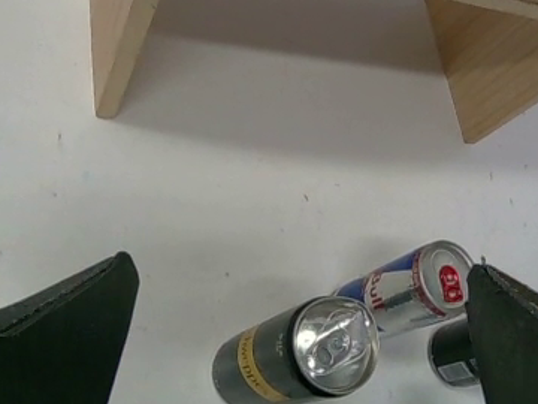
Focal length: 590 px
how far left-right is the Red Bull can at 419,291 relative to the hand Right: 6.8 centimeters.
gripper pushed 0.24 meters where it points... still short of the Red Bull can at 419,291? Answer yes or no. No.
